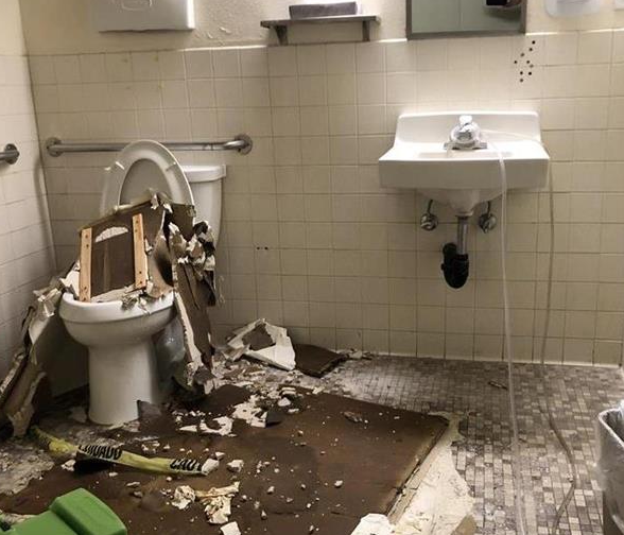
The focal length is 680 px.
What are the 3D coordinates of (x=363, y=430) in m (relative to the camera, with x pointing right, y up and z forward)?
(0.17, -0.53, 2.19)

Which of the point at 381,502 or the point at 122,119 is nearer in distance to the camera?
the point at 381,502

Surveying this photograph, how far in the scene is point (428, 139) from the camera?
8.13 feet

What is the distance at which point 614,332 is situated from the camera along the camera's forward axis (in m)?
2.55

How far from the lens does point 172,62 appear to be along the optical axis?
2665mm

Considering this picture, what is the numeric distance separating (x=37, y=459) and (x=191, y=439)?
0.47 meters

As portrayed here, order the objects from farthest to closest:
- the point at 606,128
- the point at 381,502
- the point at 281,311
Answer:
1. the point at 281,311
2. the point at 606,128
3. the point at 381,502

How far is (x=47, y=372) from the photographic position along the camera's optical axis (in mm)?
2390

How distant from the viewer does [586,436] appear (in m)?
2.09

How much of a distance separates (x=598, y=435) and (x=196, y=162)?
1.84 m

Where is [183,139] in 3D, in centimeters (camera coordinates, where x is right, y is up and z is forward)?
(-52, 51, 274)

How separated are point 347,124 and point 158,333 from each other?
1.06 m

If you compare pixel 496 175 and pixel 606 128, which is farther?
pixel 606 128

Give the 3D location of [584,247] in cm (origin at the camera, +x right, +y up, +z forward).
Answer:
(101, 7, 249)

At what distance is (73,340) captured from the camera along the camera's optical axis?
2450 millimetres

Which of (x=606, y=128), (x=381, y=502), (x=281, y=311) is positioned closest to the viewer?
(x=381, y=502)

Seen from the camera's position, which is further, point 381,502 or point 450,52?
point 450,52

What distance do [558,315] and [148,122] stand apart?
5.89 ft

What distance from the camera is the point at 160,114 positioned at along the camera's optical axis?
107 inches

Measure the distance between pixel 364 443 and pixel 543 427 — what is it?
585mm

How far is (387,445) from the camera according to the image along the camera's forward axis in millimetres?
2096

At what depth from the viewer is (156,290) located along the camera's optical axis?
2.26m

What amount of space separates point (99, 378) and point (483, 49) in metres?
1.76
